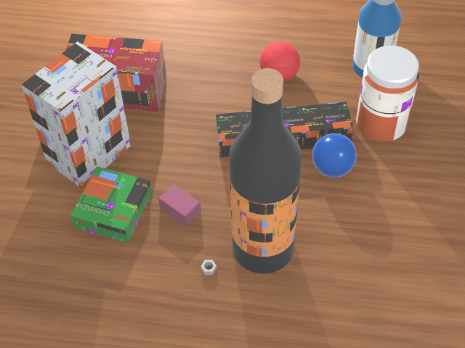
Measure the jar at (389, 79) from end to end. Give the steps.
Real size: about 12.9 cm
Opposite edges: (378, 140), (396, 46)
Size in the image = sqrt((396 - 378)^2 + (140 - 46)^2) = 96 px
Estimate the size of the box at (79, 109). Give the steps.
Real size: about 15.6 cm
Opposite edges: (61, 53), (98, 166)
Size in the image = sqrt((98 - 61)^2 + (166 - 53)^2) = 119 px
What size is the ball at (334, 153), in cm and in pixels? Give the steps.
Real size: about 5.6 cm
Opposite edges: (318, 170), (350, 139)
Size in the image = sqrt((350 - 318)^2 + (170 - 139)^2) = 45 px
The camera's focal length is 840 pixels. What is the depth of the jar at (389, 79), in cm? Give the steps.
Depth = focal length * real size / size in the image = 840 * 12.9 / 96 = 112.9 cm
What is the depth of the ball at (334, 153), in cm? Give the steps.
Depth = focal length * real size / size in the image = 840 * 5.6 / 45 = 104.5 cm
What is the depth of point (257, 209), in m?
0.893
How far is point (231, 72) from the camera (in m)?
1.199
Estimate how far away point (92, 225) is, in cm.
102.6
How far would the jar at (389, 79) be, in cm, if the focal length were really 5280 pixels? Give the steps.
Depth = focal length * real size / size in the image = 5280 * 12.9 / 96 = 709.5 cm
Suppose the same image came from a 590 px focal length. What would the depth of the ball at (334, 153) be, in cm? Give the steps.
Depth = focal length * real size / size in the image = 590 * 5.6 / 45 = 73.4 cm
